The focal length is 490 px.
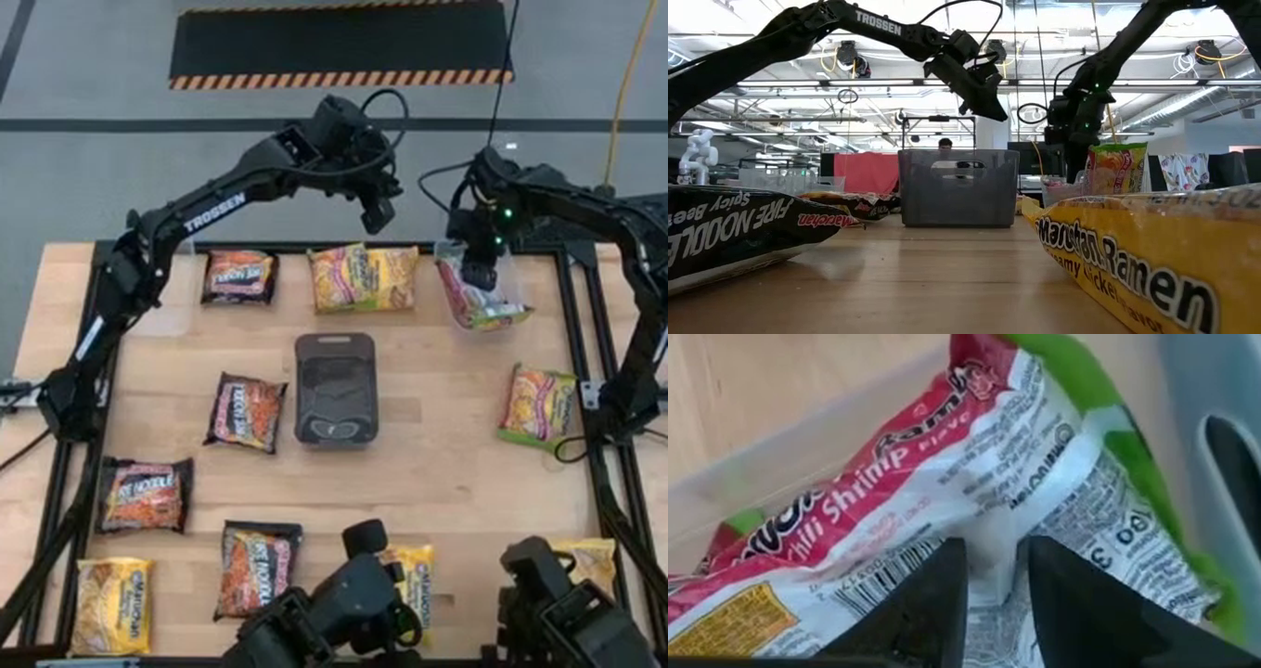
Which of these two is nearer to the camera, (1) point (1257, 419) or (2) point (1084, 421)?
(2) point (1084, 421)

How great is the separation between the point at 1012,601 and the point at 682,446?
0.131 meters

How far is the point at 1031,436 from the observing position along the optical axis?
0.101 m

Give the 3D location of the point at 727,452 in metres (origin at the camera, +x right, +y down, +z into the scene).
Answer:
(-0.083, -0.017, 0.168)

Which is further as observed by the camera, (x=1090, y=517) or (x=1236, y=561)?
(x=1236, y=561)

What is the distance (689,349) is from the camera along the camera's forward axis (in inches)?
6.49

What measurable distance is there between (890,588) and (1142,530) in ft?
0.195

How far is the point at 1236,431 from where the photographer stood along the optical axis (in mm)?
150

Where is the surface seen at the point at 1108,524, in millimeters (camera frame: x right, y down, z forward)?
(33, 5, 113)

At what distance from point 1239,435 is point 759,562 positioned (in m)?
0.139

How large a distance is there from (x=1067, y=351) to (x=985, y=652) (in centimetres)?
6.9

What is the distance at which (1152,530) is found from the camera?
11.7 centimetres

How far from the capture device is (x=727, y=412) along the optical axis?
0.545ft

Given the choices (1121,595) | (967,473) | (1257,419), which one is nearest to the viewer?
(1121,595)

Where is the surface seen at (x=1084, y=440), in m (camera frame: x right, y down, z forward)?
(0.026, -0.013, 0.106)

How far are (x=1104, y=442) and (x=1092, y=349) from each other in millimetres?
59

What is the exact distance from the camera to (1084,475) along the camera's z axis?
10.7cm

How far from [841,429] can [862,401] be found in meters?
0.012

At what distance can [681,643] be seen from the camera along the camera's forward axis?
0.366 feet

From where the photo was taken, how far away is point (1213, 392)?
0.494ft

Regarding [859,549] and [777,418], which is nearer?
[859,549]

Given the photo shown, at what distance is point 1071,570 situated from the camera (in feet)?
0.287

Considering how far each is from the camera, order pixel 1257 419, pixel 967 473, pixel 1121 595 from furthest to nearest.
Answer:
pixel 1257 419
pixel 967 473
pixel 1121 595
